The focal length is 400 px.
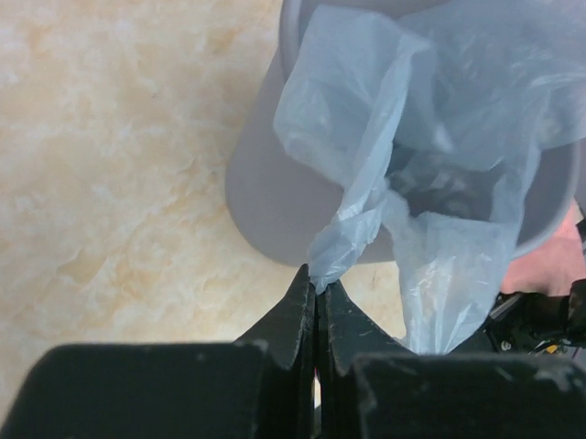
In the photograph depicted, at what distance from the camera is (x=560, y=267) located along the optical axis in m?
0.60

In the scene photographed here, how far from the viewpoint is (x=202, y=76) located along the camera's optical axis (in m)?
0.48

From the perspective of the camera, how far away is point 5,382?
35.4 centimetres

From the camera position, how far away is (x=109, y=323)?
0.39m

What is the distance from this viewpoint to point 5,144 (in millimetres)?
393

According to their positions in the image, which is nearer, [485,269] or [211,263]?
[485,269]

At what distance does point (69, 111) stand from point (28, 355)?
9.45 inches

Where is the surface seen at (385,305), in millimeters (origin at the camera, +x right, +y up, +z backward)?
(120, -113, -509)

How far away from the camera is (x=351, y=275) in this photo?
1.640 feet

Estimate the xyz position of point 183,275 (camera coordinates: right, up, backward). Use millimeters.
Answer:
(-115, -60, -427)

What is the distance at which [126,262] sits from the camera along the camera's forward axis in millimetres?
410

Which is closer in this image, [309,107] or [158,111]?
[309,107]

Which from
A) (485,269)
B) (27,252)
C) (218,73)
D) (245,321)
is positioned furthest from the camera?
(218,73)

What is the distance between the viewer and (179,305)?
1.376 feet

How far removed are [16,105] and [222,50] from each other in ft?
0.76

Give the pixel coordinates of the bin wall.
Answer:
[276,201]

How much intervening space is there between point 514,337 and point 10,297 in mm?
617

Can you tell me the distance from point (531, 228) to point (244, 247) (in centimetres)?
29.7
